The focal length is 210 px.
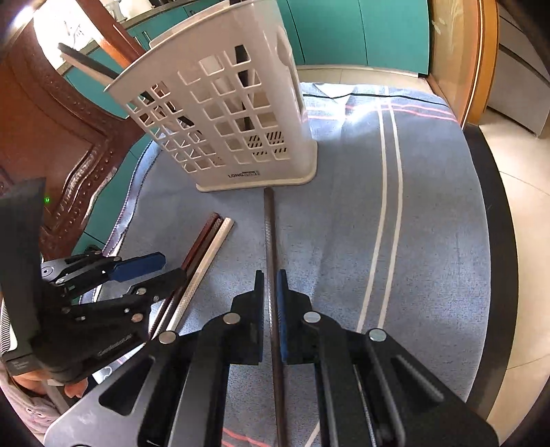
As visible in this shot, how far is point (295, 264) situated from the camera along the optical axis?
0.16 m

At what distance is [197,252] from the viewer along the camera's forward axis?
18.7cm

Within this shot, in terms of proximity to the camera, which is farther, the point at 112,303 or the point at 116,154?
the point at 116,154

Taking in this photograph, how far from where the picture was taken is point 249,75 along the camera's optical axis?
11.0cm

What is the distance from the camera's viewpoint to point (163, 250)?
0.20m

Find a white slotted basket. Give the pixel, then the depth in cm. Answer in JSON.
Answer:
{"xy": [223, 120], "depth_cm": 14.4}

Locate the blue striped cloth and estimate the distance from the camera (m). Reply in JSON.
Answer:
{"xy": [429, 224], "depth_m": 0.128}

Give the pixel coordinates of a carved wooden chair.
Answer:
[69, 144]

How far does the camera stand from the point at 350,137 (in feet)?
0.64

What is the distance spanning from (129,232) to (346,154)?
272 millimetres

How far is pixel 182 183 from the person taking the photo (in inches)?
9.53

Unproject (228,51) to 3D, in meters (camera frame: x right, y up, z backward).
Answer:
(-0.025, 0.100, -0.092)

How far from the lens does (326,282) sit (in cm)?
14.3

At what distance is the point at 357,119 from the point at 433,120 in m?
0.09

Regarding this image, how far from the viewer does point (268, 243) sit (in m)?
0.17

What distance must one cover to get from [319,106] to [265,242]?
0.607 ft

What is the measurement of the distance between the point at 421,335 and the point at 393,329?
0.073ft

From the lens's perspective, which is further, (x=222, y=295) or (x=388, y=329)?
(x=222, y=295)

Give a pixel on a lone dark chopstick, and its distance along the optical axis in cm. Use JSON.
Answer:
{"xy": [271, 234], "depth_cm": 17.2}

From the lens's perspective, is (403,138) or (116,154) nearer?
(403,138)

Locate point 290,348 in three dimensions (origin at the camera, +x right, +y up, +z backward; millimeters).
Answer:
(7, -48, -70)
